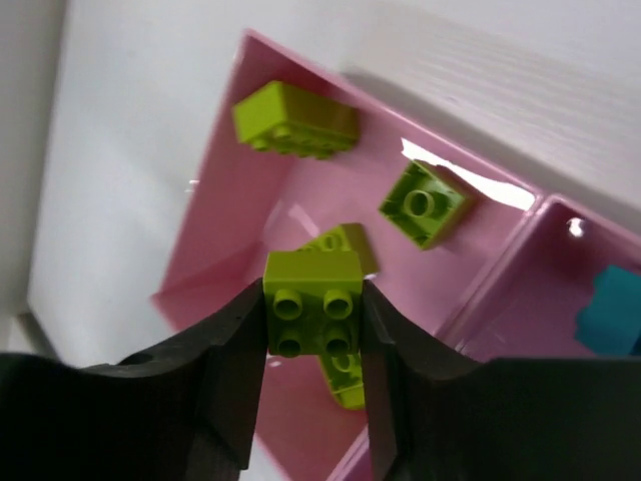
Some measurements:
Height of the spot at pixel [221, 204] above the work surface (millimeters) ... 50
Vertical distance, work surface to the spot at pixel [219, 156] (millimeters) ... 64
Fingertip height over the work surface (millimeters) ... 85
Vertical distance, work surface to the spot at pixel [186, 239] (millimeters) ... 65
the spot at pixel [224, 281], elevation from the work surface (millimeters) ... 22
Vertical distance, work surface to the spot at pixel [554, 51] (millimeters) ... 0
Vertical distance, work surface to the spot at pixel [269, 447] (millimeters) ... 72
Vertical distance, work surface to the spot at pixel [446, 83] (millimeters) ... 0
